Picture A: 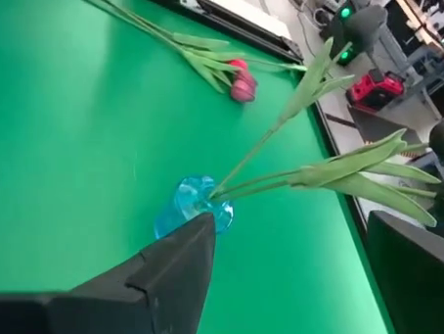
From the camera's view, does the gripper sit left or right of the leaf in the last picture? left
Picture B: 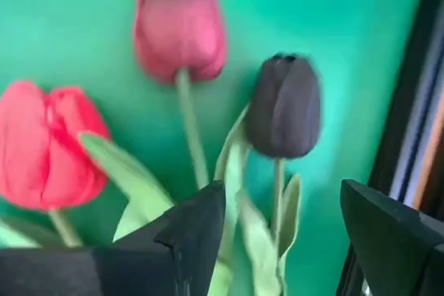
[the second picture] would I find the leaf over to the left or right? left
